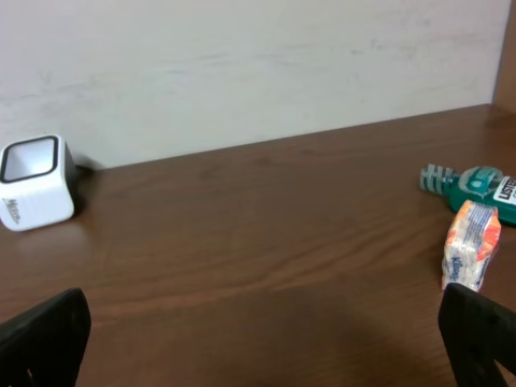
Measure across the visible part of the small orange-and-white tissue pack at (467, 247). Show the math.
Actual size ~ 4.0 cm
Opposite edges: (445, 242), (494, 254)
Size in the image = sqrt((494 - 445)**2 + (254 - 242)**2) = 50 px
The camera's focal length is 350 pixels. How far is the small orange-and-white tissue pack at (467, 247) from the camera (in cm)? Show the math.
Distance from the camera = focal length * actual size / size in the image = 350 * 4.0 / 50 = 28.0 cm
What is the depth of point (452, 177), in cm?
40.2
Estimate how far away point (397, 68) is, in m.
0.603
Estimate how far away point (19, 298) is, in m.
0.353
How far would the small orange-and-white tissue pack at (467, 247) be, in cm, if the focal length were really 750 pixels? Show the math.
Distance from the camera = focal length * actual size / size in the image = 750 * 4.0 / 50 = 60.0 cm
